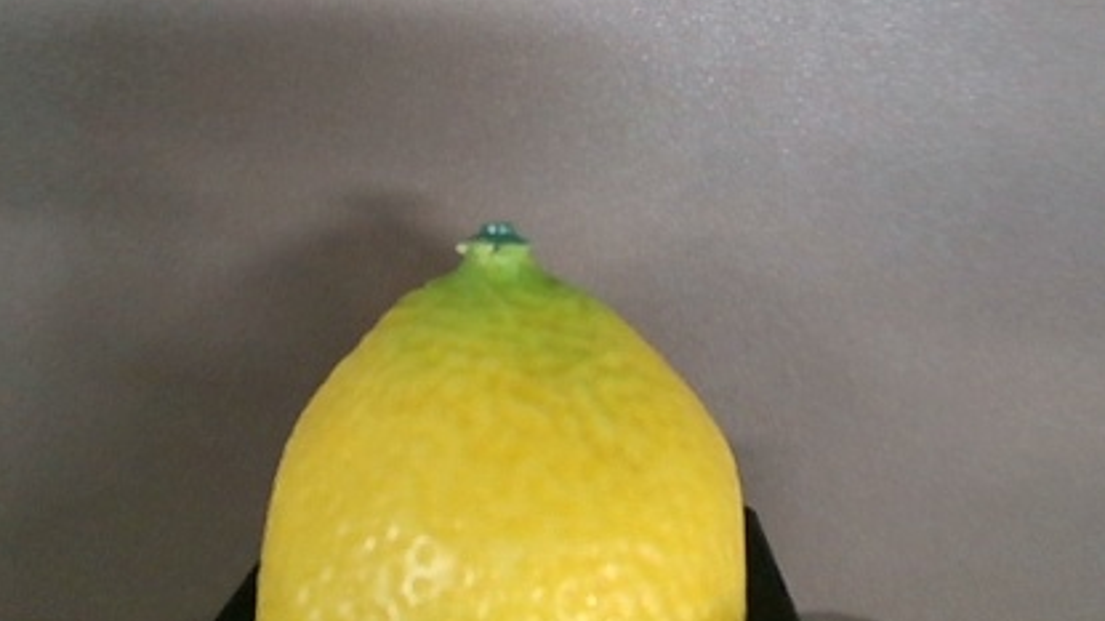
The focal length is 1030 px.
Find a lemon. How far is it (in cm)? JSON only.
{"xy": [499, 598], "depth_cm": 9.8}
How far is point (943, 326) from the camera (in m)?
0.176
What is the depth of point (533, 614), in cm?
9.9
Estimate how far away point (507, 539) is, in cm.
10.1
